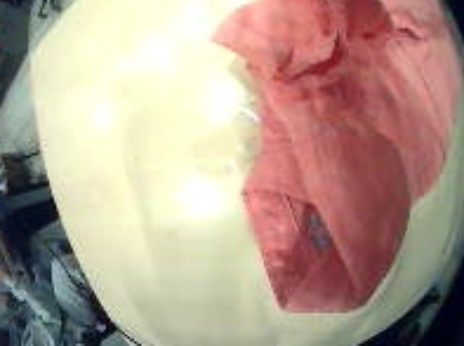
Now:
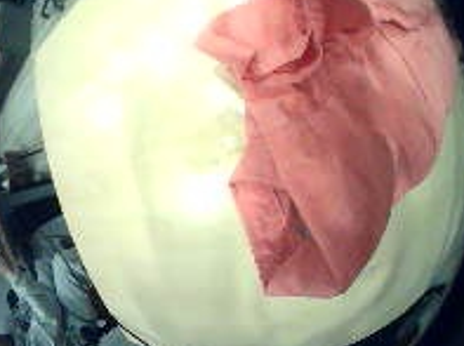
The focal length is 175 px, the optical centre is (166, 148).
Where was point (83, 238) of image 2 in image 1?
[82, 243]
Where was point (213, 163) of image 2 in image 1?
[221, 169]
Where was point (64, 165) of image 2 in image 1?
[63, 168]
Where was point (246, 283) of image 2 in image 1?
[252, 291]
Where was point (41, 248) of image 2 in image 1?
[39, 252]
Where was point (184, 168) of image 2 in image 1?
[191, 173]
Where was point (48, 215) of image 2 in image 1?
[46, 219]
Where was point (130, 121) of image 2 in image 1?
[133, 123]
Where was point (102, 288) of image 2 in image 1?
[102, 294]
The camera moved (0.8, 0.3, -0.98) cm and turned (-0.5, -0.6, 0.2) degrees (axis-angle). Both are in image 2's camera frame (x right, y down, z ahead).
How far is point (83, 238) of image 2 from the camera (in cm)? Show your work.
Same point in image 1: (82, 243)
Lens distortion: too large to triangulate
Estimated depth ≈ 29.3 cm
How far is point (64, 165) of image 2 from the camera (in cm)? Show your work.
Same point in image 1: (63, 168)
Lens distortion: too large to triangulate
Estimated depth ≈ 29.3 cm
